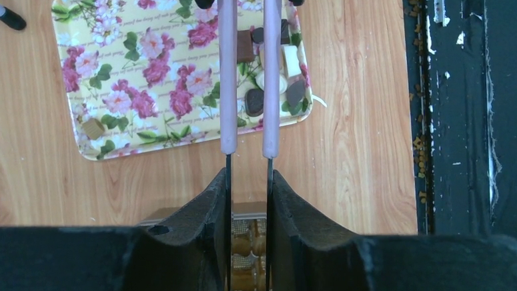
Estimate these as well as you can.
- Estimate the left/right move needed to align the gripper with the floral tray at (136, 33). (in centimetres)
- left by 14.5 centimetres
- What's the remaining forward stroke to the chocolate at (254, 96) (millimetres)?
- 170 millimetres
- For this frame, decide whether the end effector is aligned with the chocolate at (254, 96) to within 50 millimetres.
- no
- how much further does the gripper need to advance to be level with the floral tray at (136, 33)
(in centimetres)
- 24.8 centimetres
